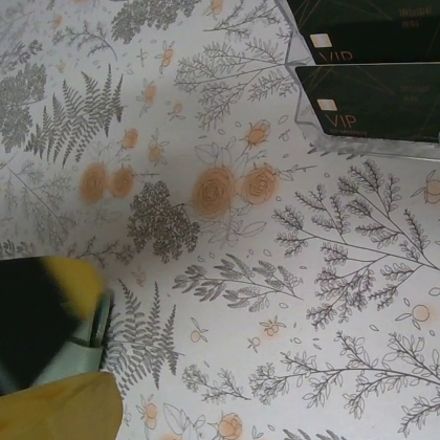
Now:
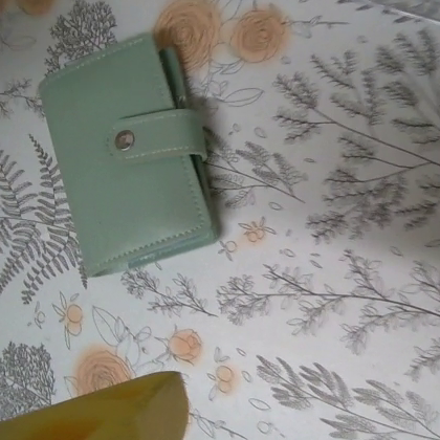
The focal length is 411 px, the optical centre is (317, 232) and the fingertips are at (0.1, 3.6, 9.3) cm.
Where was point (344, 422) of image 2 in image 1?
out of view
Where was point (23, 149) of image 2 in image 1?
[114, 289]
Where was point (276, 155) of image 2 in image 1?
[279, 267]
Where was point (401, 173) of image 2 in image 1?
[368, 266]
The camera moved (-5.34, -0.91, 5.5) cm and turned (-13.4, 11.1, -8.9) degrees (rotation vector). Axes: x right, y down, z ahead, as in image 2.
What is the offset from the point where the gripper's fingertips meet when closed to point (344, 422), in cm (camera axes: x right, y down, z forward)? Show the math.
Same point in image 1: out of view, so can't triangulate
Depth by eye ≈ 18.9 cm
Right of the camera = (x - centre x) * depth / focal length = (344 - 317) * 18.9 / 411 = 1.2 cm
Down from the camera = (y - centre y) * depth / focal length = (422 - 232) * 18.9 / 411 = 8.7 cm
Offset = (right, down, depth) - fingertips = (1.2, 8.7, 18.9) - (0.1, 3.6, 9.3) = (1.1, 5.1, 9.6) cm
Would the fingertips close on that exact spot? no
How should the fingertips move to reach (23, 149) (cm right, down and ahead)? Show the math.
Same point in image 1: (114, 289)
Lens distortion: too large to triangulate
Depth by eye ≈ 24.1 cm
Right of the camera ≈ -17.5 cm
Down from the camera ≈ -4.9 cm
Offset = (right, down, depth) - fingertips = (-17.5, -4.9, 24.1) - (0.1, 3.6, 9.3) = (-17.6, -8.5, 14.8) cm
Would the fingertips close on that exact spot? no
